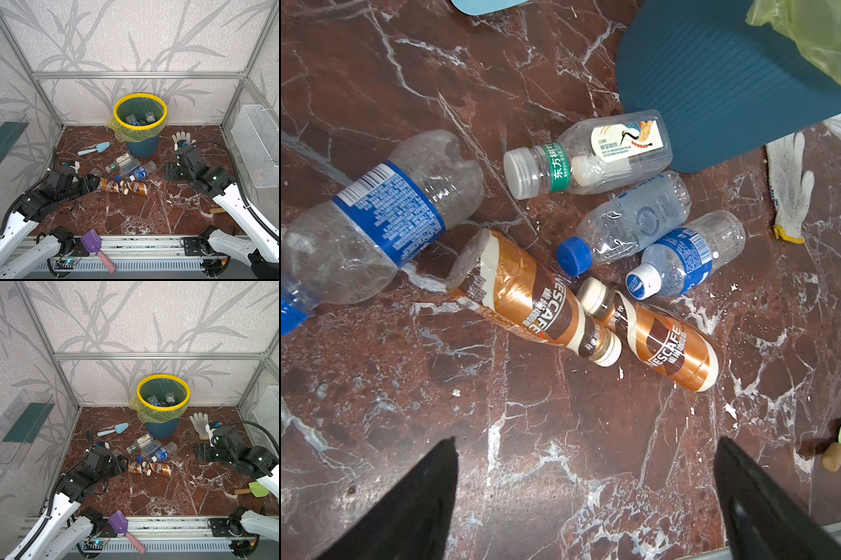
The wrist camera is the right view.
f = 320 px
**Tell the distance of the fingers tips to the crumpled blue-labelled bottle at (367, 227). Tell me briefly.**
Distance is 7.2 inches.

